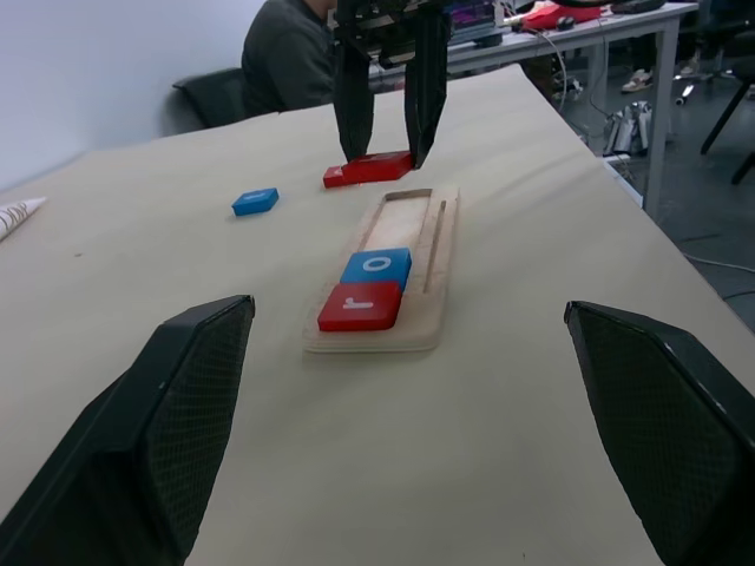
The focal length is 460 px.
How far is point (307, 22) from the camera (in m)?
0.99
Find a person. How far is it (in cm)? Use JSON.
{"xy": [290, 53], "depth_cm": 99.3}
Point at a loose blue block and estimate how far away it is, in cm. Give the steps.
Location: (254, 201)
Edges: (231, 207), (279, 197)
Size in pixels = √((279 − 231)² + (207 − 197)²) = 49 px
True size ≈ 3.9 cm
Depth = focal length × true size / size in pixels = 460 × 3.9 / 49 = 36.6 cm
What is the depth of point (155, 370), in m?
0.07
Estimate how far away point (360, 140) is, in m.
0.30
